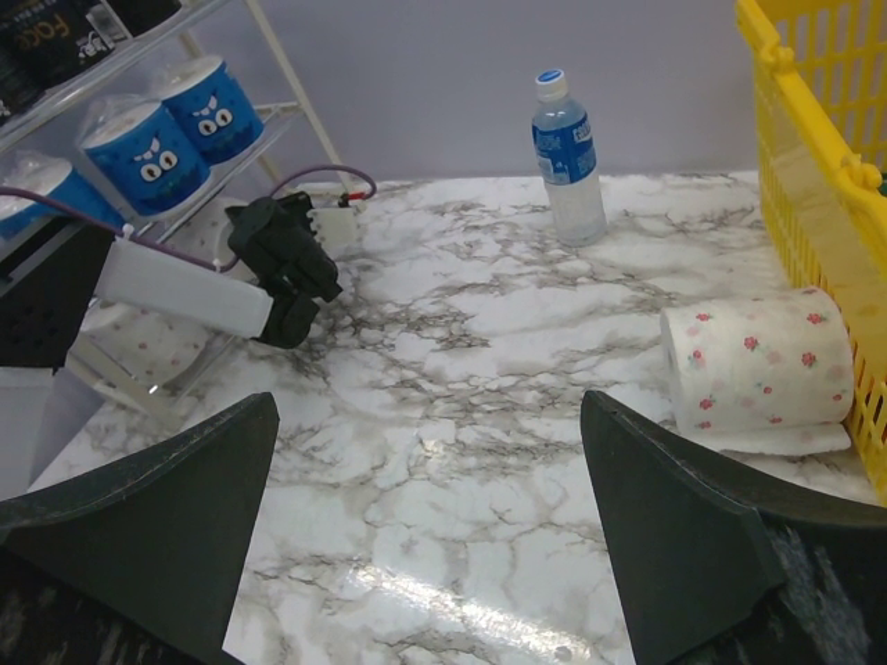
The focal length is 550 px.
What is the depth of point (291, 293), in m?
0.618
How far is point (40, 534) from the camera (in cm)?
6.4
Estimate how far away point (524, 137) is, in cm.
78.7
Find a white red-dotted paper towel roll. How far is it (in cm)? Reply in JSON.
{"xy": [758, 366], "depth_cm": 39.5}
